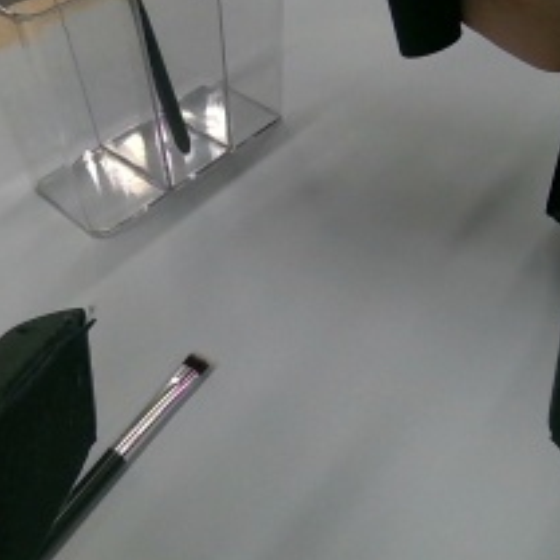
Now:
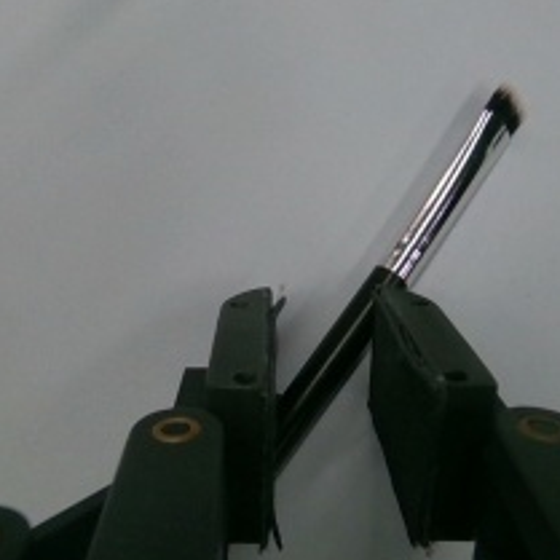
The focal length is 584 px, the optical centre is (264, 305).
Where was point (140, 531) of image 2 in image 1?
on the gripper
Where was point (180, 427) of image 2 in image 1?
on the gripper
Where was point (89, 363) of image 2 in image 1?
out of view
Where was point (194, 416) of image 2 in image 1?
on the gripper
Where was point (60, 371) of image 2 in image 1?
out of view
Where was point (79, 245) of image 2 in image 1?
out of view
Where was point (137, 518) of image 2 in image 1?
on the gripper
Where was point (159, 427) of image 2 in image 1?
on the gripper
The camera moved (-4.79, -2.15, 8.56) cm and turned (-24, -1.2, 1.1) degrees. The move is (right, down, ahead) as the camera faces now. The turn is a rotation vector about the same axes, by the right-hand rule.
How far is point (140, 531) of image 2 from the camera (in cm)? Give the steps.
Match in image 1: it moves with the camera, so can't triangulate
Estimated depth ≈ 5.4 cm
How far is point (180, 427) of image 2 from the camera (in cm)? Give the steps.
Match in image 1: it moves with the camera, so can't triangulate
Estimated depth ≈ 7.1 cm
